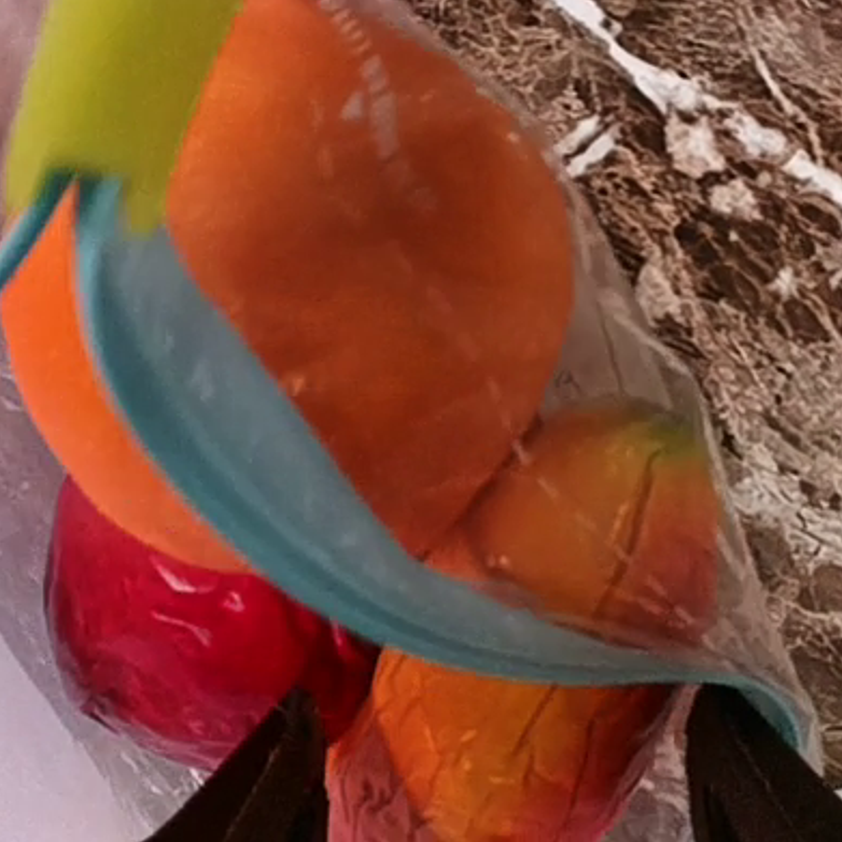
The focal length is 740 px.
Q: Ignoring left-right and up-down, how far ahead of the fingers along the gripper's pointing direction is the food at (177,655)? Round it.
A: 1 centimetre
Q: L/R offset to the food at (177,655) from the tips? Round it.
A: left: 5 centimetres
